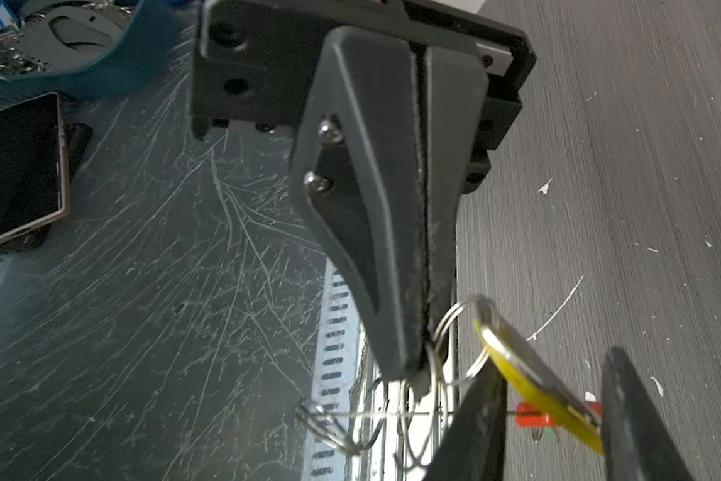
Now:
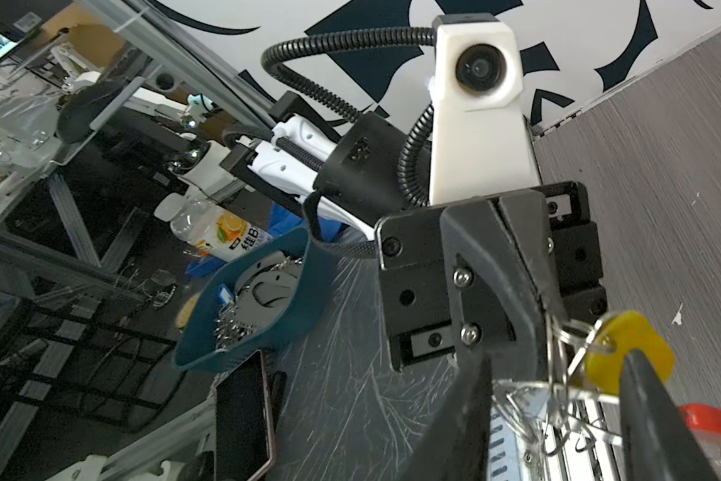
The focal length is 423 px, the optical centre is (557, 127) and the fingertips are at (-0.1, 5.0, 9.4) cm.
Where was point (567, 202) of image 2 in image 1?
[506, 61]
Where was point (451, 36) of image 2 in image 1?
out of view
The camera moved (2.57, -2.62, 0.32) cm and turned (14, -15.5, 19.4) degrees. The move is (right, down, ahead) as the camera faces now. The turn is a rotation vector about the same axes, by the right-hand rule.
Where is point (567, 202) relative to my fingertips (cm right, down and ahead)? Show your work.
In image 1: (506, 61)
Lens distortion: small, but non-square pixels can throw off triangulation
Depth by eye: about 21.5 cm
Right of the camera: about 0.5 cm
Down from the camera: about 3.5 cm
Offset = (right, down, depth) - fingertips = (0.5, 3.5, 21.5) - (-0.1, 5.0, 9.4) = (0.6, -1.5, 12.1) cm
Would the fingertips close on that exact spot? no
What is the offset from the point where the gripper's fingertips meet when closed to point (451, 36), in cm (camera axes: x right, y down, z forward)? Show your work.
In image 1: out of view, so can't triangulate
Depth by eye: about 16.9 cm
Right of the camera: about -4.3 cm
Down from the camera: about -3.4 cm
Offset = (right, down, depth) - fingertips = (-4.3, -3.4, 16.9) - (-0.1, 5.0, 9.4) = (-4.2, -8.4, 7.5) cm
Would the fingertips close on that exact spot? no
